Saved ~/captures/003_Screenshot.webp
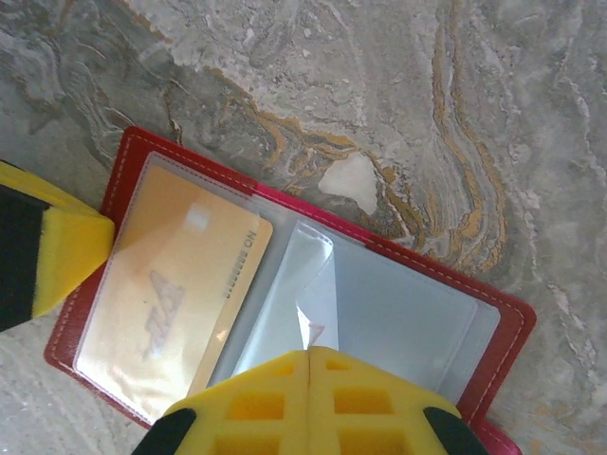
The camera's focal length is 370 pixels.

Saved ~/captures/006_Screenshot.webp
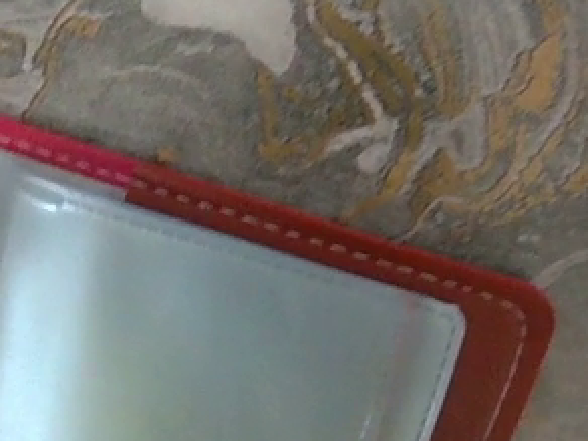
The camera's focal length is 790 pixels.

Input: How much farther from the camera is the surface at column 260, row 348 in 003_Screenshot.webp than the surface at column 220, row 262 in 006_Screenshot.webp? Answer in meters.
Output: 0.030
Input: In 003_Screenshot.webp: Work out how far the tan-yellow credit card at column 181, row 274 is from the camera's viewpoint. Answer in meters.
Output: 0.135
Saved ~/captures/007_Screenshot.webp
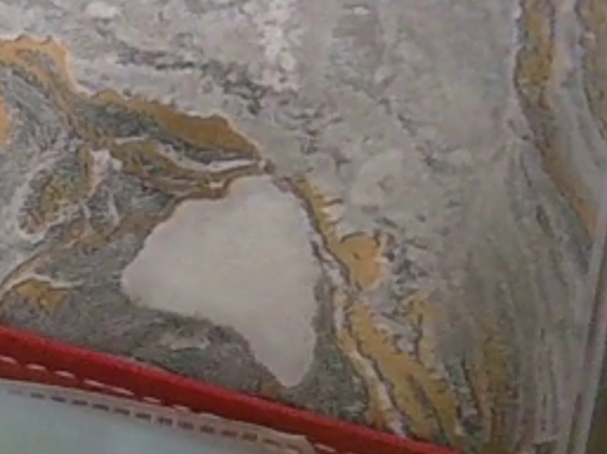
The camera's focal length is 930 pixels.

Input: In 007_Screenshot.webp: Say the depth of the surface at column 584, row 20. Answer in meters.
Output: 0.099
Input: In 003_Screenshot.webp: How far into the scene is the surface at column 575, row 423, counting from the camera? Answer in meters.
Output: 0.119
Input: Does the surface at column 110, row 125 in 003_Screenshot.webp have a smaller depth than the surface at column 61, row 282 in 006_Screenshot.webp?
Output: Nope
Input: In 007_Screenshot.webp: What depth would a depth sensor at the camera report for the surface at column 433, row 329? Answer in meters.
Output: 0.099
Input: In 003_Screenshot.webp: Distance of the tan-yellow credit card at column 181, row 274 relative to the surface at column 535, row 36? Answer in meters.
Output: 0.142
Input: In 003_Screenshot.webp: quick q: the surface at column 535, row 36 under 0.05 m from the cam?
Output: Nope
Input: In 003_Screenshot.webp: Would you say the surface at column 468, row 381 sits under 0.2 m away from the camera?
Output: Yep
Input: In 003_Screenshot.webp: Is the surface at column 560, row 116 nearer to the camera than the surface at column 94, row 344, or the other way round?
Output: surface at column 560, row 116
